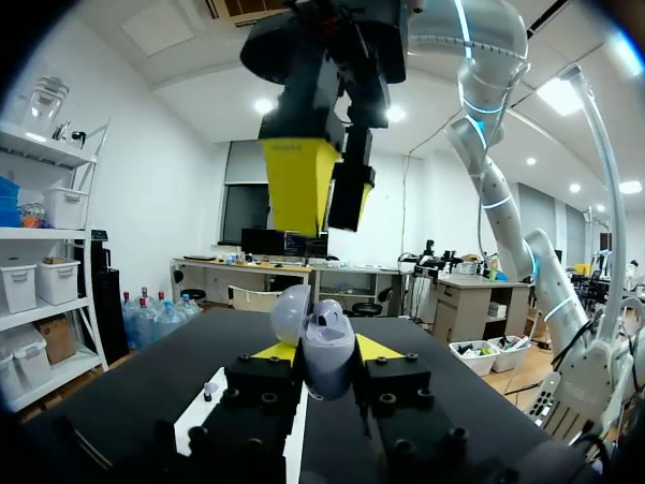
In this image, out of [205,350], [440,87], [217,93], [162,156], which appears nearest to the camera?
[205,350]

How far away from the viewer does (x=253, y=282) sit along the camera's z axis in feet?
9.476

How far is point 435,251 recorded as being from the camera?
2.852m

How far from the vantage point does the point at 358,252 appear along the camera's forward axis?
296.8 cm

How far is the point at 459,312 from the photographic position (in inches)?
58.68

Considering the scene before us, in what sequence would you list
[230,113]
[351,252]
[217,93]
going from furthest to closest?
1. [351,252]
2. [230,113]
3. [217,93]

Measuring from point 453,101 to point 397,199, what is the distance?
1.620 metres

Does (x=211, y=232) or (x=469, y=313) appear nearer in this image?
(x=469, y=313)

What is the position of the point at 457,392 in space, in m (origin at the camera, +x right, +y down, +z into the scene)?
(0.228, 0.251, 0.267)

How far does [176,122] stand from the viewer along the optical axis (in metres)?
2.020

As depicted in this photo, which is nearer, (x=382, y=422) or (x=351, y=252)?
(x=382, y=422)

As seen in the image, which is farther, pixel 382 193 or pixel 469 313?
pixel 382 193

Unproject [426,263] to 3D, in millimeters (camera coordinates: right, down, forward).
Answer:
(970, 194, 1945)

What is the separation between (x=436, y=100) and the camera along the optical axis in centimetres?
169.3

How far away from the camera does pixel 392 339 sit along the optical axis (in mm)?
525

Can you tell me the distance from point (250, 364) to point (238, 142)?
3637 mm

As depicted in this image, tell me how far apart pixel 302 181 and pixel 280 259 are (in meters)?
2.826

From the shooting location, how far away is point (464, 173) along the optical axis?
2.843 meters

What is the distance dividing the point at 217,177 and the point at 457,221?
3599 mm

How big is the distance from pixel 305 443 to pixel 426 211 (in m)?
3.258

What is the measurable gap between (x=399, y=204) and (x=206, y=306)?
9.930ft

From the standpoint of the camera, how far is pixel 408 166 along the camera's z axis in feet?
10.009

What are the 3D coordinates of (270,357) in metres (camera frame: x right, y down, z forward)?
(-0.022, 0.049, 0.085)
